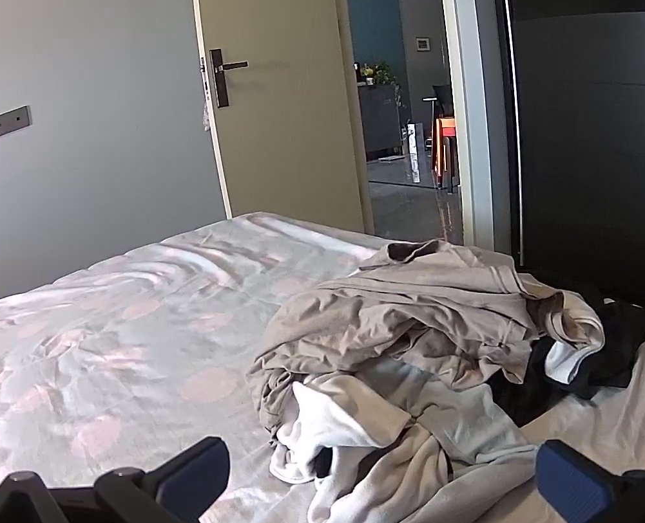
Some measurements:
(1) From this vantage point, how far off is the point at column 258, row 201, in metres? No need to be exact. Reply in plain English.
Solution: 2.1 m from the camera.
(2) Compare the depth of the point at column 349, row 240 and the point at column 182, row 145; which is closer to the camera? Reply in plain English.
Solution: The point at column 349, row 240, it seems.
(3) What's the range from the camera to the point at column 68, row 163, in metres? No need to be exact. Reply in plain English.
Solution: 1.8 m.
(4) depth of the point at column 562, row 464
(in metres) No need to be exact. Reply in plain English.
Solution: Close to 0.1 m.
